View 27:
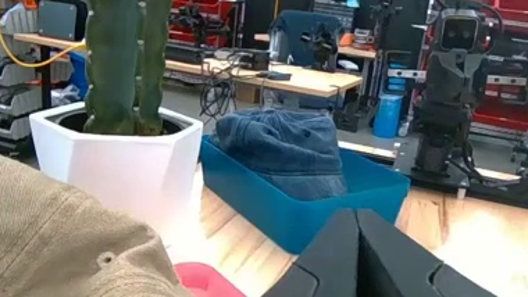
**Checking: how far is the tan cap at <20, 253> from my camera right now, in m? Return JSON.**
{"result_m": 0.197}

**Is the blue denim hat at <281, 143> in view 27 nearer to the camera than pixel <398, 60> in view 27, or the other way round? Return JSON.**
{"result": "blue denim hat at <281, 143> in view 27"}

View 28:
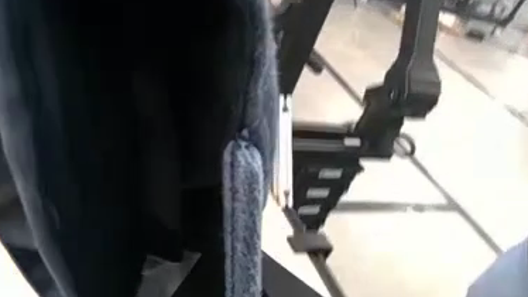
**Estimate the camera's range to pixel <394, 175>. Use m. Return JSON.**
{"result_m": 2.682}

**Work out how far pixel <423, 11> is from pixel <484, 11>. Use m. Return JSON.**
{"result_m": 5.239}

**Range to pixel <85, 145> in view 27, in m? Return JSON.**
{"result_m": 0.366}

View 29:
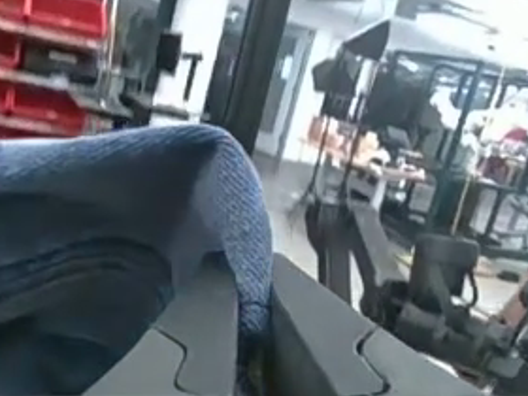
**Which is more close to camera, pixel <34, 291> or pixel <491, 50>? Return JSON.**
{"result": "pixel <34, 291>"}

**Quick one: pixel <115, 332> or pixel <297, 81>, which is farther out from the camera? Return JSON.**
{"result": "pixel <297, 81>"}

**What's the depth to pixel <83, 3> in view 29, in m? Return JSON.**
{"result_m": 4.526}

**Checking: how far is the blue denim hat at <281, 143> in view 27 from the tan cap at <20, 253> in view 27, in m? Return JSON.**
{"result_m": 0.394}

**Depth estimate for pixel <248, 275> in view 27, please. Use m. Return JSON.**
{"result_m": 0.445}

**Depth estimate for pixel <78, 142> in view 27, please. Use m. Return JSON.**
{"result_m": 0.364}

